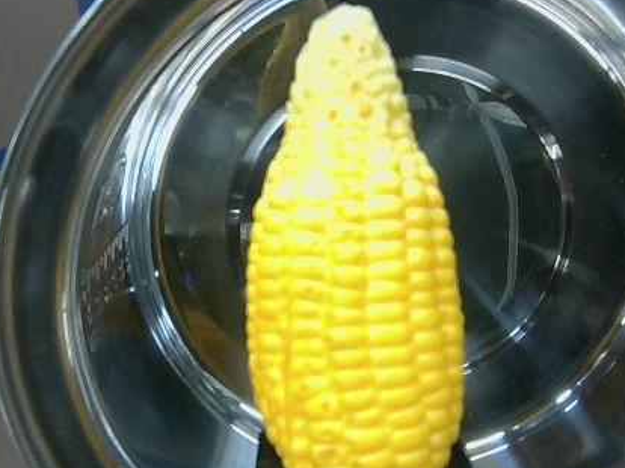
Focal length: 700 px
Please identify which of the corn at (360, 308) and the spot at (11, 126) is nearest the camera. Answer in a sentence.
The corn at (360, 308) is the nearer one.
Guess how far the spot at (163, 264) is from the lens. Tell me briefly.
Looks like 25.9cm.
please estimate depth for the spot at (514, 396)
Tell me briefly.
About 28.7cm.
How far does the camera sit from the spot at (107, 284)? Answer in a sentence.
I'd say 22.2cm.
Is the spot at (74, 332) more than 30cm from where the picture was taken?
no
